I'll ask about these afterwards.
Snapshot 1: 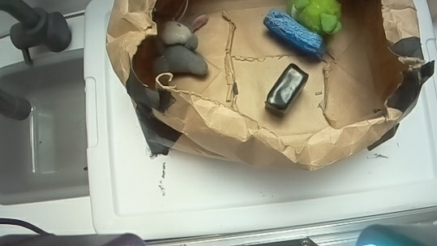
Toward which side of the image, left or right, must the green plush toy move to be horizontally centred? left
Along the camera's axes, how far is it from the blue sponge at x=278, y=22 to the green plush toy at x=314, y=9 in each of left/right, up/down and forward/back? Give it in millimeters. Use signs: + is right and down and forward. (33, -2, -24)
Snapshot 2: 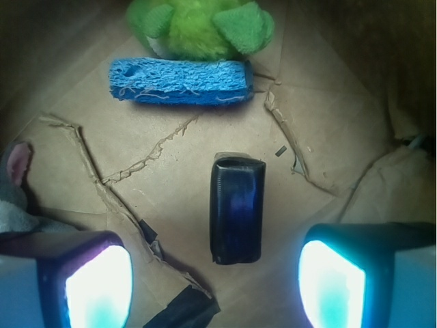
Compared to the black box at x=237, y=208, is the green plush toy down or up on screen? up
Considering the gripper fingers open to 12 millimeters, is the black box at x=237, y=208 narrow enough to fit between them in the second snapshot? No.
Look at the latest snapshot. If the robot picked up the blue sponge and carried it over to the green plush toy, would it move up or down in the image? up
